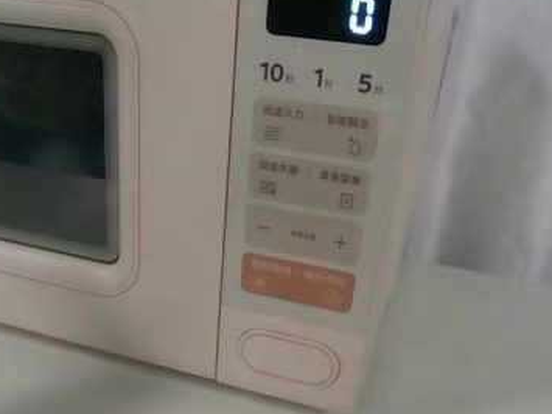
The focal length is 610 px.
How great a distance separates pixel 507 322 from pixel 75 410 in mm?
324

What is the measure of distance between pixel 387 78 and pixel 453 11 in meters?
0.344

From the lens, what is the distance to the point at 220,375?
0.346 m

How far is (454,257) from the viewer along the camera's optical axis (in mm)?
640

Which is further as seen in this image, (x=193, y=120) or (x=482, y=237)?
(x=482, y=237)

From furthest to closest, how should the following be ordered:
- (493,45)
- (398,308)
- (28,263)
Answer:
(493,45) → (398,308) → (28,263)

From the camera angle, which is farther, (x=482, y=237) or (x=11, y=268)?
(x=482, y=237)

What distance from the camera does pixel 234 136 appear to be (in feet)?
0.974

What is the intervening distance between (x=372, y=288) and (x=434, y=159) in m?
0.346

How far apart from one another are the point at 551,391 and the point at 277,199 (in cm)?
23.6

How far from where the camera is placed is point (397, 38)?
0.264 meters

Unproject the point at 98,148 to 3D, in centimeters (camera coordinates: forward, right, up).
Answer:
(32.6, -9.5, 3.1)

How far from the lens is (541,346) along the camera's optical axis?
0.445 m

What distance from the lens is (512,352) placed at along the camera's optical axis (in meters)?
0.434

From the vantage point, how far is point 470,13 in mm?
571

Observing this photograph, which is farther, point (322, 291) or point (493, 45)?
point (493, 45)

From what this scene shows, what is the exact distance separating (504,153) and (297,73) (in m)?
0.381

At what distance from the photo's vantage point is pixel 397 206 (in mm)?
303

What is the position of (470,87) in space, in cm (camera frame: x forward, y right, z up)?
(59.0, 18.1, 11.0)

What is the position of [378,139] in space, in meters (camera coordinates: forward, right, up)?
(0.279, 0.046, 0.030)

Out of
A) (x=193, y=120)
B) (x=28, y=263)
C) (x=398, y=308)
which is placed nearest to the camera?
(x=193, y=120)

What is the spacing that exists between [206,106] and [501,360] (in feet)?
0.901

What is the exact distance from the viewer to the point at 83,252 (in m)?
0.352
